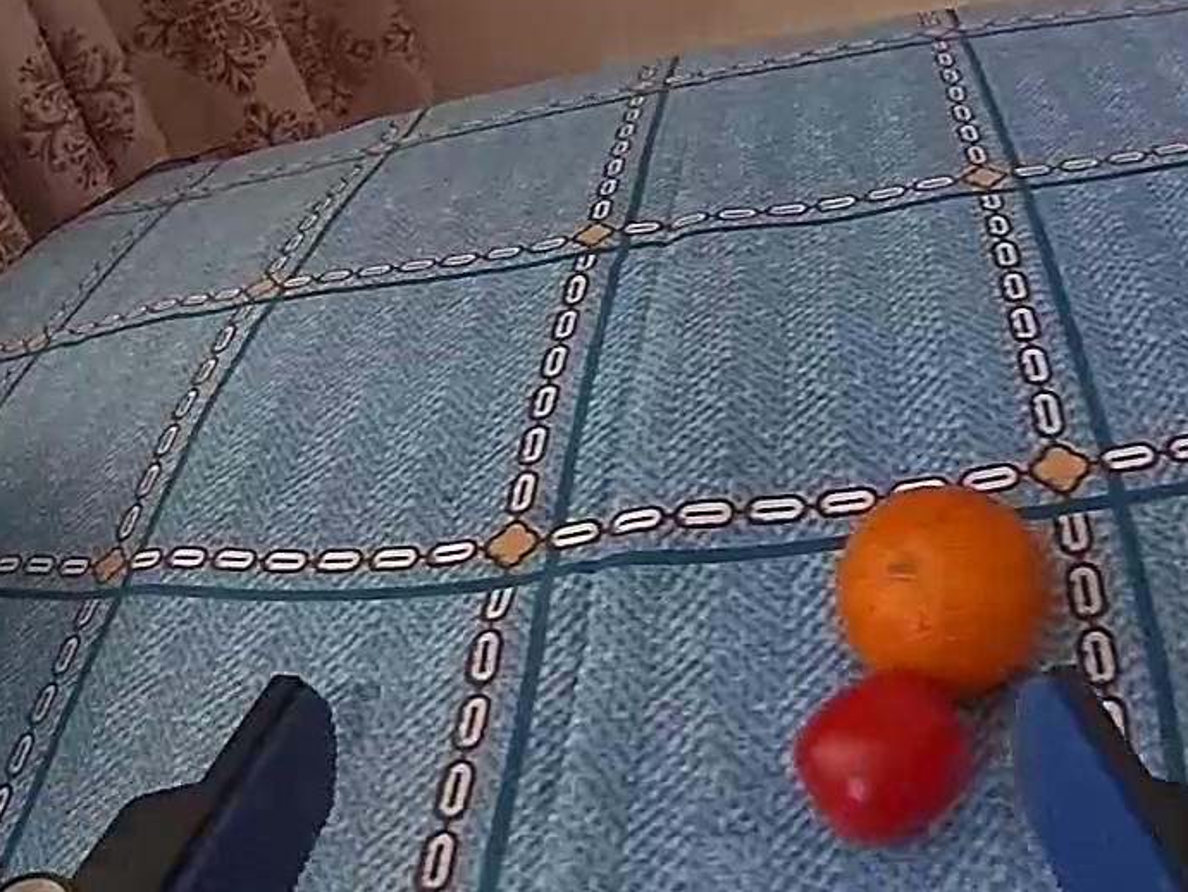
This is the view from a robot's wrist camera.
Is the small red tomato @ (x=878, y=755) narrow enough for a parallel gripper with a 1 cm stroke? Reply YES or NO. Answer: NO
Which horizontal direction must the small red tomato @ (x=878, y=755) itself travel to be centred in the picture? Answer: left
